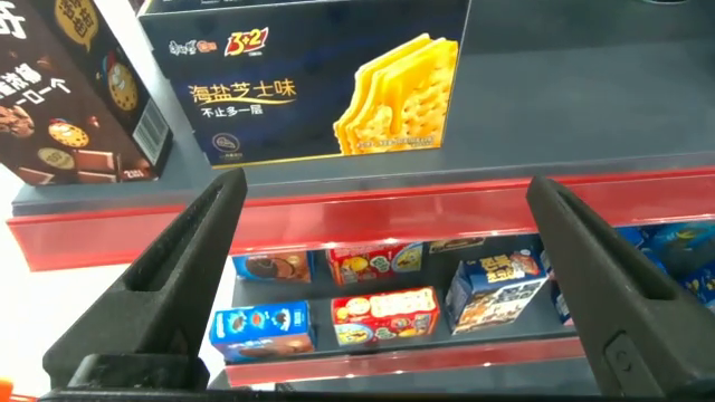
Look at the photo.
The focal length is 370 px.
Q: How much more distant from the viewpoint is the spot at pixel (280, 310) than the spot at pixel (596, 189) in millimetres?
A: 248 millimetres
Q: Determine the distance from the spot at pixel (600, 121) to the spot at pixel (550, 172). Answer in millimetres.
A: 63 millimetres
Q: How far away does the spot at pixel (550, 172) sit from the point where this was shot in millimetres?
A: 236 millimetres
Q: The spot at pixel (24, 206) is less than 500 millimetres from camera, true? Return a boolean.
A: true
Q: Need depth of the spot at pixel (600, 121) from the camera. Answer in millimetres.
A: 255 millimetres
